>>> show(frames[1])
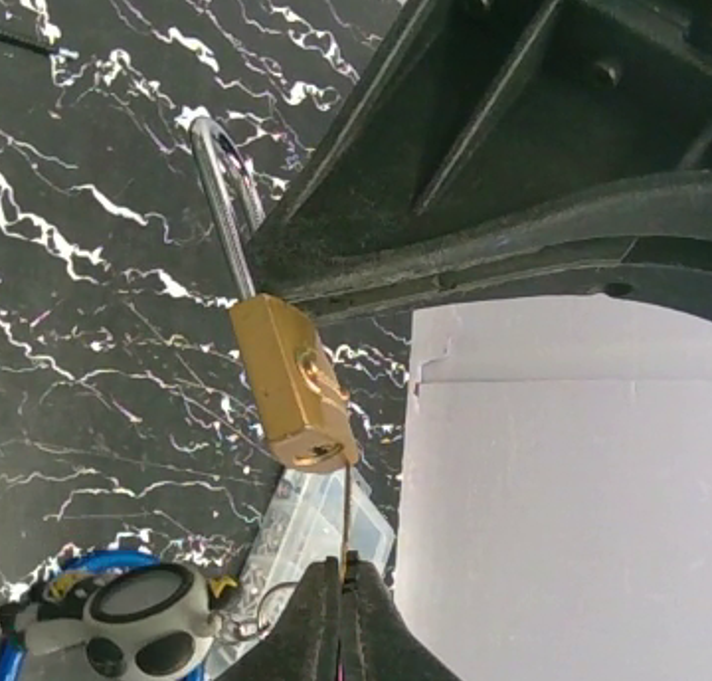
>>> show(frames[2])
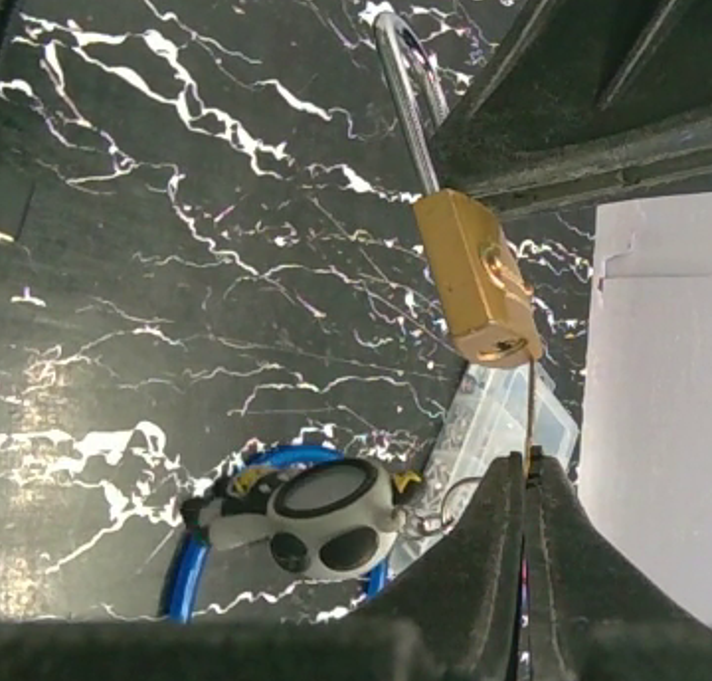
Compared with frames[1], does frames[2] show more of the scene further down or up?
Down
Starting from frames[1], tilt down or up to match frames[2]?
Down
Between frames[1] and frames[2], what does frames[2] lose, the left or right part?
Right
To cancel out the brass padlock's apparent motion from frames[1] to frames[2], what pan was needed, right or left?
Right
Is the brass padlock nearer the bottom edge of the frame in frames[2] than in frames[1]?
No
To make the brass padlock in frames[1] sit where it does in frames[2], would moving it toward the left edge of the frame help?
No
